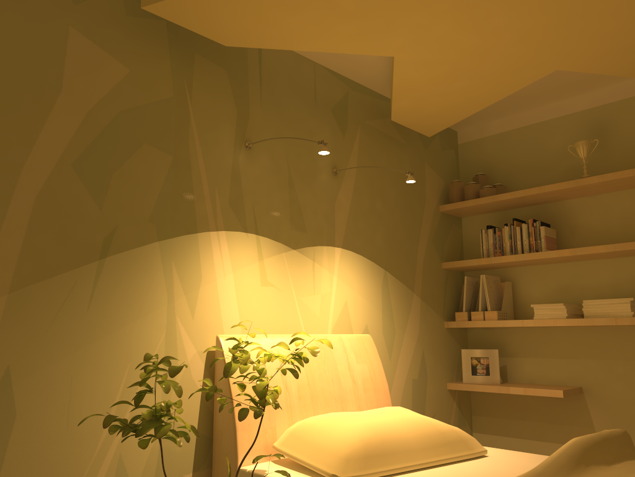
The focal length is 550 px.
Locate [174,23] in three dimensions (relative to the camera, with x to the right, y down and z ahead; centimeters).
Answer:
(-63, -95, 244)

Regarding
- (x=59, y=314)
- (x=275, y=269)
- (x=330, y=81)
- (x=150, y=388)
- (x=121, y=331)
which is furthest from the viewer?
(x=330, y=81)

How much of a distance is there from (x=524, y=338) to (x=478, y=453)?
5.00 feet

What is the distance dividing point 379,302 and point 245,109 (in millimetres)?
1353

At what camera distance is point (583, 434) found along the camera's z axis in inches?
130

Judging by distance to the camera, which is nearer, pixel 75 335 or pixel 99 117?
pixel 75 335

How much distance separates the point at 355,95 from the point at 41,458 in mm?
2455

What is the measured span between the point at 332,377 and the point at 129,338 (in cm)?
101

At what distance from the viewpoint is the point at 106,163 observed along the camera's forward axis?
2134mm

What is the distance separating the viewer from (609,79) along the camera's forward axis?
131 inches

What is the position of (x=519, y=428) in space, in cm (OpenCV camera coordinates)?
(131, 123, 357)

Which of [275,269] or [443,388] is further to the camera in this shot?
[443,388]

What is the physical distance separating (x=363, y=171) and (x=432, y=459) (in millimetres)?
1714

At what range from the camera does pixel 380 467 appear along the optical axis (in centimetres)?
198

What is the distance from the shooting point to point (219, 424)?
2255 mm

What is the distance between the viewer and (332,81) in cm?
318

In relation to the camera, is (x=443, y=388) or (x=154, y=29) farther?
(x=443, y=388)

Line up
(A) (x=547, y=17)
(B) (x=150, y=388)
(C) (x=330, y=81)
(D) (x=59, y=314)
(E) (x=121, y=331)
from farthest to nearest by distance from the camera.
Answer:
(C) (x=330, y=81)
(A) (x=547, y=17)
(E) (x=121, y=331)
(D) (x=59, y=314)
(B) (x=150, y=388)

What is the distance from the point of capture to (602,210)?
3370 mm

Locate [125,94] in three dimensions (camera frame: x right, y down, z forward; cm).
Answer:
(-78, -58, 223)

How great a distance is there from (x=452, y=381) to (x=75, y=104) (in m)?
2.84

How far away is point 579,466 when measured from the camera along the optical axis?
1.86 m

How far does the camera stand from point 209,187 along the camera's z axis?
2466 mm
